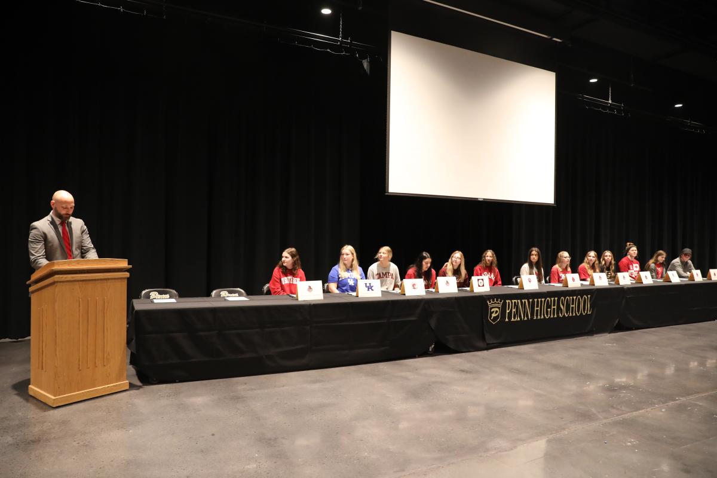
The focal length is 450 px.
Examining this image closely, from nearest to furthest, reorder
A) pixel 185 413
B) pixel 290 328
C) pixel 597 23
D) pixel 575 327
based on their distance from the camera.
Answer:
pixel 185 413, pixel 290 328, pixel 575 327, pixel 597 23

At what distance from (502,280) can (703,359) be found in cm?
350

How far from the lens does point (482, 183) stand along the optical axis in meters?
5.61

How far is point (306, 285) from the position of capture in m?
3.38

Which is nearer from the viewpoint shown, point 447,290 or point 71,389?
point 71,389

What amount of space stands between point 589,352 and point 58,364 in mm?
4038

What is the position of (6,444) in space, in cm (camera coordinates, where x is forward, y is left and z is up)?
(202, 158, -92)

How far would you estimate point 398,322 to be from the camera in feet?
11.9

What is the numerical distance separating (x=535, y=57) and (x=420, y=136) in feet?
6.77

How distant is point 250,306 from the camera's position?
10.2ft

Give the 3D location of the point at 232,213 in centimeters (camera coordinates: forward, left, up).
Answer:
(524, 146, 30)

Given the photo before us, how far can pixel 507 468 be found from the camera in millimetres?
1896

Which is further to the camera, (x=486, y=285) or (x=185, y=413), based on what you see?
(x=486, y=285)

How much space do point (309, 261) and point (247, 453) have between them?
12.4 feet

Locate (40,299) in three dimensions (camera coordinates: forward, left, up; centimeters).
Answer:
(265, 187, -35)

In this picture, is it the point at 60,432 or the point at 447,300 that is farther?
the point at 447,300

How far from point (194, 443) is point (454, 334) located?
7.95ft

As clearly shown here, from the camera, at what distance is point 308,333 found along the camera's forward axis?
3.31 m

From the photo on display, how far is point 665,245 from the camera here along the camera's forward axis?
9.23m

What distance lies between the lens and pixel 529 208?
7.61 m

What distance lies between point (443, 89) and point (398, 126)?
79cm

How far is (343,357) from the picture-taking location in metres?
3.44

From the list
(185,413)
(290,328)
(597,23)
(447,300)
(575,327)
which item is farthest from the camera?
(597,23)
